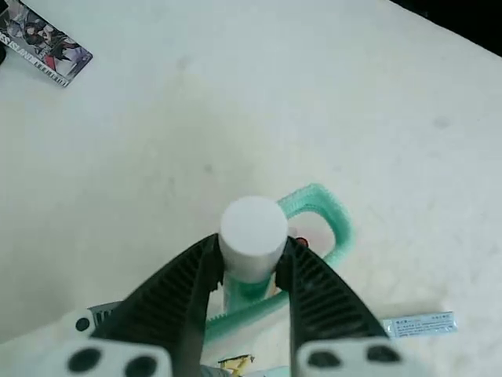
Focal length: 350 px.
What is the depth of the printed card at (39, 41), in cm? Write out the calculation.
True size ≈ 4.9 cm
Edge pixels: (26, 60), (51, 25)
Size in the image = sqrt((51 - 26)^2 + (60 - 25)^2) = 43 px
Depth = focal length * true size / size in the image = 350 * 4.9 / 43 = 39.9 cm
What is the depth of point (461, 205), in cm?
33.9
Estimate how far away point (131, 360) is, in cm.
7.2
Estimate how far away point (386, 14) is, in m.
0.406
